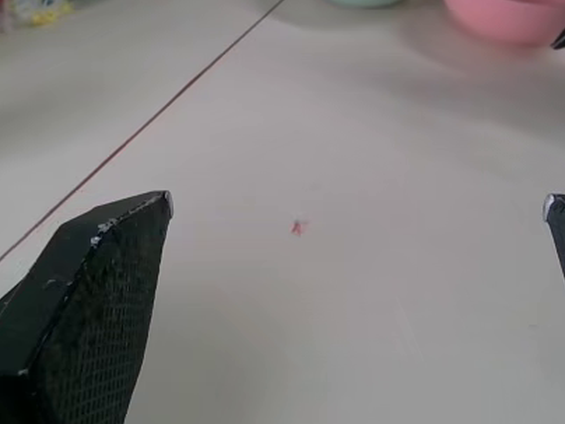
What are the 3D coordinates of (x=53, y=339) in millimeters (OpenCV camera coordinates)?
(-25, 14, 63)

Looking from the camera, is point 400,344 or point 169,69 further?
point 169,69

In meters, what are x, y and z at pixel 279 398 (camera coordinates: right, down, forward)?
(-0.001, 0.080, 0.246)

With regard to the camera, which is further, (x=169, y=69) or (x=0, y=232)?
(x=169, y=69)

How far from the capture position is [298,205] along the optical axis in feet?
1.030

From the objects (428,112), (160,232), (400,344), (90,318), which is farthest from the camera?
(428,112)

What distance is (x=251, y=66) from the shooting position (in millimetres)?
404

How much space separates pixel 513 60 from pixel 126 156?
0.288m

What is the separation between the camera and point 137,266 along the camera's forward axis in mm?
84

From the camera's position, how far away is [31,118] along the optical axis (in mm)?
369

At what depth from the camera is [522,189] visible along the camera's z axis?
1.051ft

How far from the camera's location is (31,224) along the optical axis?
311mm

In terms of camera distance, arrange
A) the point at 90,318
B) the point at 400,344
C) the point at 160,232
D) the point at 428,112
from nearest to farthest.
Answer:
1. the point at 90,318
2. the point at 160,232
3. the point at 400,344
4. the point at 428,112

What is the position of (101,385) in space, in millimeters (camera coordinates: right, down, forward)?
(-23, 22, 73)

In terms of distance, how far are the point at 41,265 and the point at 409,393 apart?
0.210 meters

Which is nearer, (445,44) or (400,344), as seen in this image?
(400,344)

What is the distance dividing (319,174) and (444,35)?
18.7cm

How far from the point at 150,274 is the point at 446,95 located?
33.3 cm

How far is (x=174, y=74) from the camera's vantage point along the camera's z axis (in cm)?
40.0

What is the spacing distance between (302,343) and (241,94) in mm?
192

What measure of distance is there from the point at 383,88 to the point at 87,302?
0.344 meters

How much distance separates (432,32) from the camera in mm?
431

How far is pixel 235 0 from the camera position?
0.464 m
